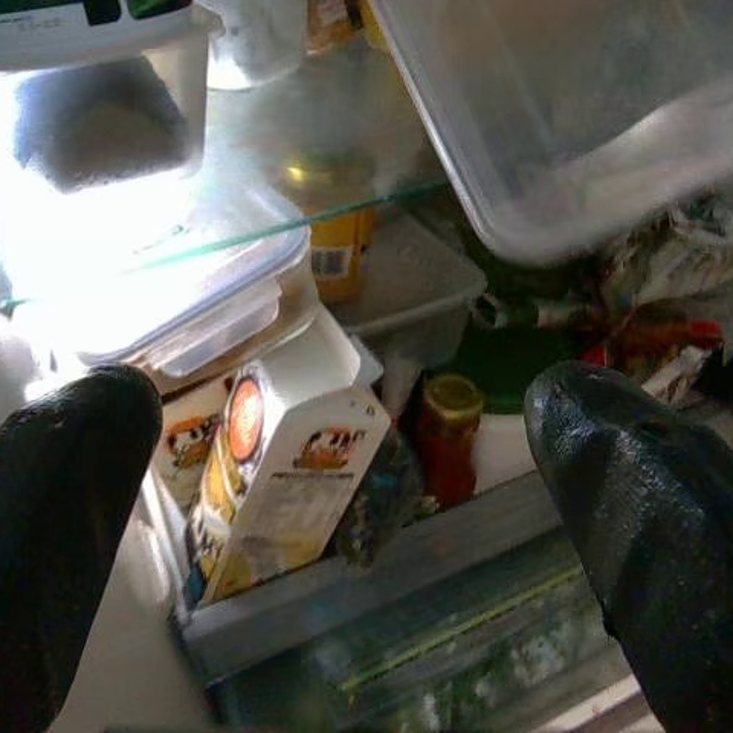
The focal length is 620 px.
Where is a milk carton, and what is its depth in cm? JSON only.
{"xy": [301, 431], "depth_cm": 31.9}
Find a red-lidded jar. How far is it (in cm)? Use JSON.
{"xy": [449, 413], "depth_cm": 37.6}
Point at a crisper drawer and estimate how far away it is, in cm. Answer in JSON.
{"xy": [229, 634], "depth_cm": 38.7}
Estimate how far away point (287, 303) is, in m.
0.316
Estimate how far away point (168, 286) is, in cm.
28.7
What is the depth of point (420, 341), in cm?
39.3
